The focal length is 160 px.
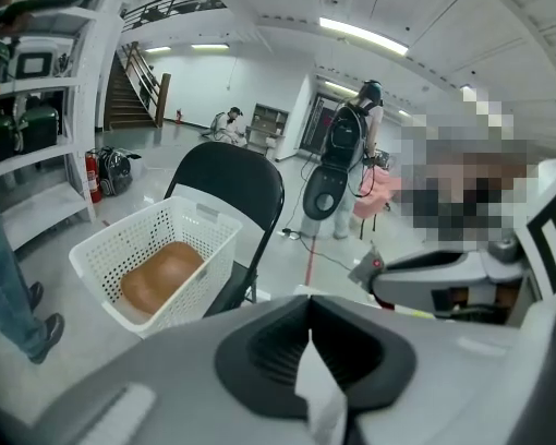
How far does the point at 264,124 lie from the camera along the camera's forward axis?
366.8cm

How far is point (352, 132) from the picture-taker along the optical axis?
0.977 meters

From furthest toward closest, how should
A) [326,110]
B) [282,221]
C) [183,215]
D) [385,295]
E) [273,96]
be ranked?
[326,110] → [273,96] → [282,221] → [183,215] → [385,295]

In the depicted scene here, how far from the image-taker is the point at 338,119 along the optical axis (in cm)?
97.8

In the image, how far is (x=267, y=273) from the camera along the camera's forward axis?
1.134 metres

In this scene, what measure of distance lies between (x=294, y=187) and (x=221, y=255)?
8.427ft

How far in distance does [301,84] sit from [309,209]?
3646 millimetres

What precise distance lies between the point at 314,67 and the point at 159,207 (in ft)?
16.316

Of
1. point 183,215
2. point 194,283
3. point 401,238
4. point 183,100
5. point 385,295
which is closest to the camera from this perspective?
point 385,295

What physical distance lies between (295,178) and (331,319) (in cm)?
335.1

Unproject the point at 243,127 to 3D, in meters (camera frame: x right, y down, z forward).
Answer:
(-0.861, -2.203, 3.521)

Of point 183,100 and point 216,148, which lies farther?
point 183,100

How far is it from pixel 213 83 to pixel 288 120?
7.900 ft

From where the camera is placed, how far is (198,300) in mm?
351

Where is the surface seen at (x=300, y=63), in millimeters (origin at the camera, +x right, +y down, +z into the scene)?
(365, -3722, 2887)

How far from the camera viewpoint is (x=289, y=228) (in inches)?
65.85

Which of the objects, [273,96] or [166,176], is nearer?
[166,176]

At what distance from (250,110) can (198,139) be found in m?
1.414

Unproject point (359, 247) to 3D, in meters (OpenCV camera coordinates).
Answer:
(0.891, 0.283, 1.670)

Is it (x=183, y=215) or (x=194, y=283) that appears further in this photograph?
(x=183, y=215)

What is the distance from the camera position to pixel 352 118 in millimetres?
942

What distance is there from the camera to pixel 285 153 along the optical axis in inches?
171.24

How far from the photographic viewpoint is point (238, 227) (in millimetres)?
452
